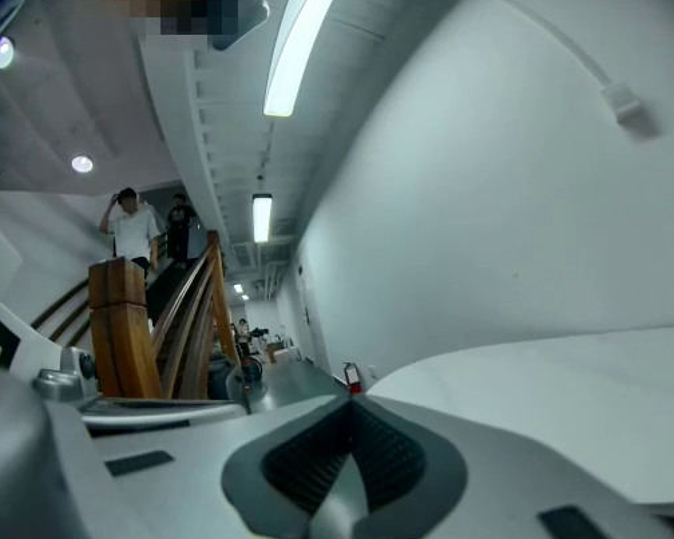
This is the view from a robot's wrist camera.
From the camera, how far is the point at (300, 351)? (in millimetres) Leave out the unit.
4457
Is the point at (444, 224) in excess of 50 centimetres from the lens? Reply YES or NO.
YES.
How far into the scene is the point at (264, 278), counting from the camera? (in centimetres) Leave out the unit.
428.2
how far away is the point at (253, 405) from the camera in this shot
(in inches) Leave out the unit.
83.5
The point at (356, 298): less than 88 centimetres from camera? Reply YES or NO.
NO.
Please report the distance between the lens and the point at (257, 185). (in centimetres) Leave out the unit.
223.9
